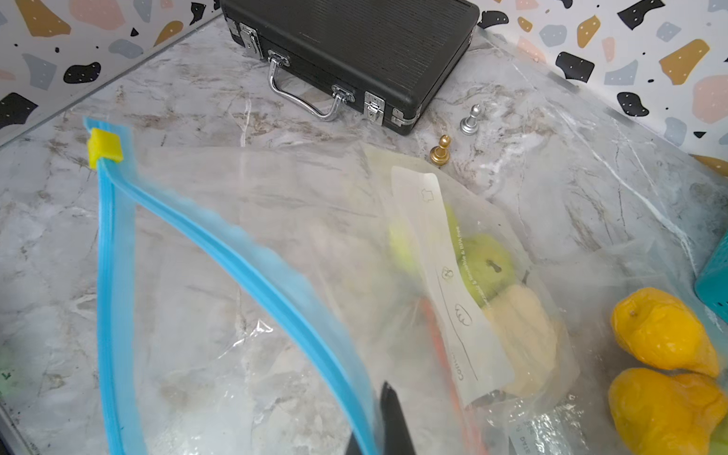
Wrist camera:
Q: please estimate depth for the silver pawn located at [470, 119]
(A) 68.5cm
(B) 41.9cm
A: B
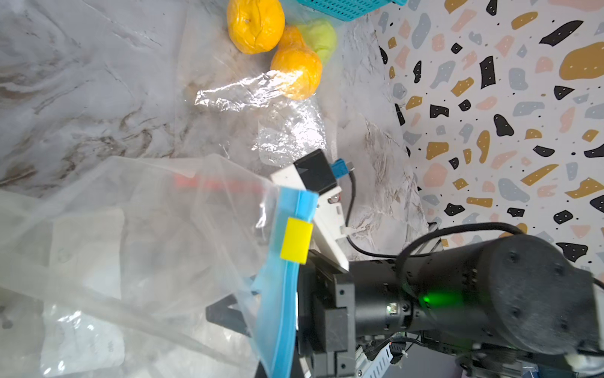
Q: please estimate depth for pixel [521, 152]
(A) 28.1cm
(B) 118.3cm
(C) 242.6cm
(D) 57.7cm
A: D
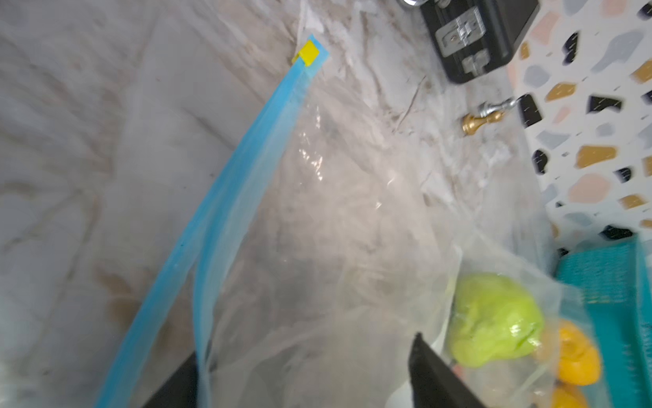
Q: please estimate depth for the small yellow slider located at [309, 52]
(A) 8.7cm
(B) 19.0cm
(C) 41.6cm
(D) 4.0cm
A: B
